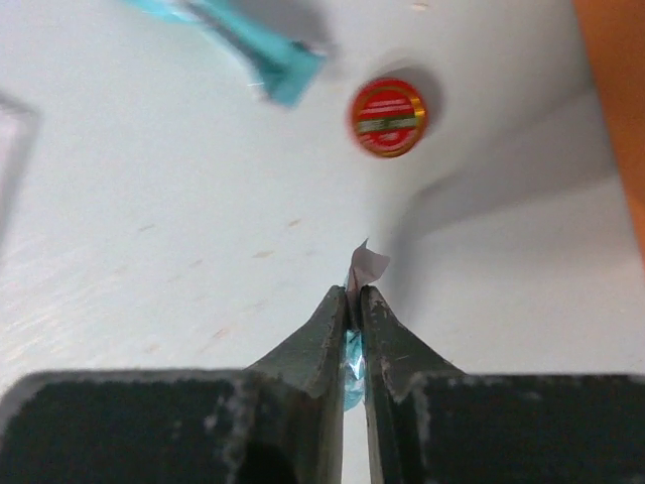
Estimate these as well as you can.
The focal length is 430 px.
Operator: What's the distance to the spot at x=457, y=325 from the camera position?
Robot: 7.3 inches
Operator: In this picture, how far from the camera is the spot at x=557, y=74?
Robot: 5.7 inches
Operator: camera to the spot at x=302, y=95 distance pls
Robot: 5.7 inches
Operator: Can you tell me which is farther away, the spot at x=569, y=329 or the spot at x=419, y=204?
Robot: the spot at x=569, y=329
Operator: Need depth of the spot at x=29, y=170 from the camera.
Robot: 5.9 inches
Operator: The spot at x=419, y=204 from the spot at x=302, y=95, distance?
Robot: 2.3 inches
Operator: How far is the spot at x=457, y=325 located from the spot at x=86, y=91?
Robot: 6.4 inches
